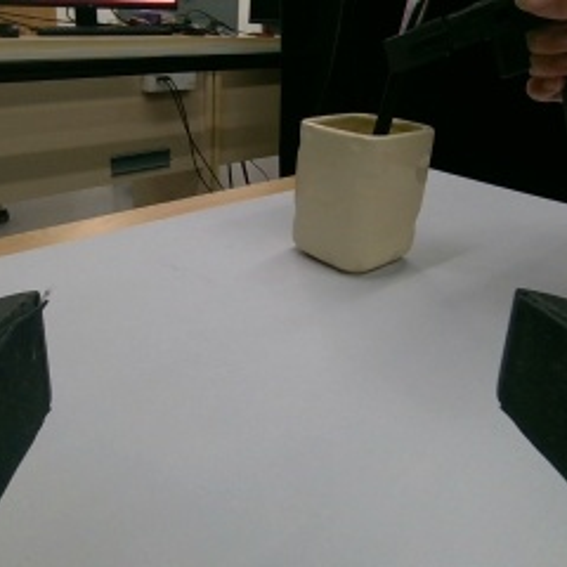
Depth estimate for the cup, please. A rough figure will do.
Depth: 36 centimetres.
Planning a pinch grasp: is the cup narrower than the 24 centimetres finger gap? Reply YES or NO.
YES.
